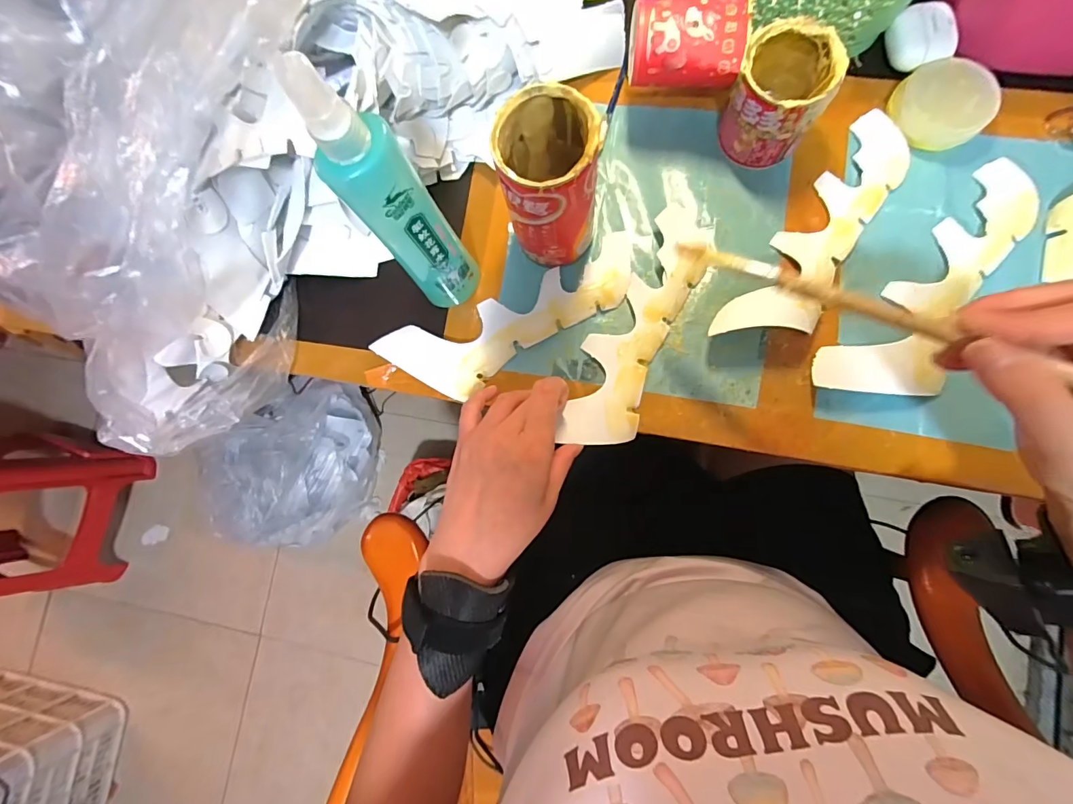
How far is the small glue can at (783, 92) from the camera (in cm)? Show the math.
Opposite edges: (810, 17), (753, 168)
Actual span ≈ 12.3 cm
Span in pixels = √((810 − 753)² + (168 − 17)²) = 161 px
Focal length ≈ 450 px
Depth = focal length × actual span ÷ span in pixels = 450 × 12.3 ÷ 161 = 34.4 cm
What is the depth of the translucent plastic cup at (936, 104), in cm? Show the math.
Opposite edges: (903, 134), (991, 71)
Actual span ≈ 8.6 cm
Span in pixels = √((991 − 903)² + (134 − 71)²) = 108 px
Depth = focal length × actual span ÷ span in pixels = 450 × 8.6 ÷ 108 = 35.8 cm
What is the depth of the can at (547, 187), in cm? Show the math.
Opposite edges: (560, 84), (536, 263)
Actual span ≈ 13.0 cm
Span in pixels = √((560 − 536)² + (263 − 84)²) = 181 px
Depth = focal length × actual span ÷ span in pixels = 450 × 13.0 ÷ 181 = 32.3 cm
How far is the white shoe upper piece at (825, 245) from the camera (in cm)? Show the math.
Opposite edges: (880, 109), (719, 334)
Actual span ≈ 22.2 cm
Span in pixels = √((880 − 719)² + (334 − 109)²) = 277 px
Depth = focal length × actual span ÷ span in pixels = 450 × 22.2 ÷ 277 = 36.1 cm
